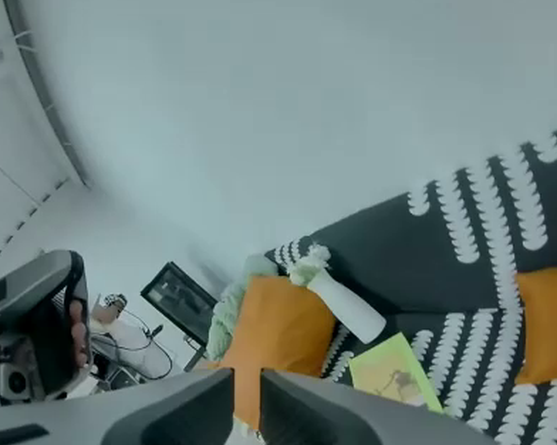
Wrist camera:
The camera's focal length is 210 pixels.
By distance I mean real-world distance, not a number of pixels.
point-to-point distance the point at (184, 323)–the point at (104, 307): 70.5 centimeters
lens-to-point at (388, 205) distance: 52.7 centimeters
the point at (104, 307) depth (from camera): 112.4 centimeters
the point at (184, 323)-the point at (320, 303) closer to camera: The point at (320, 303)
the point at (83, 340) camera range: 14.1 centimeters
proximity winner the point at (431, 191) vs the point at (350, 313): The point at (431, 191)
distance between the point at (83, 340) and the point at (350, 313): 60.7 centimeters
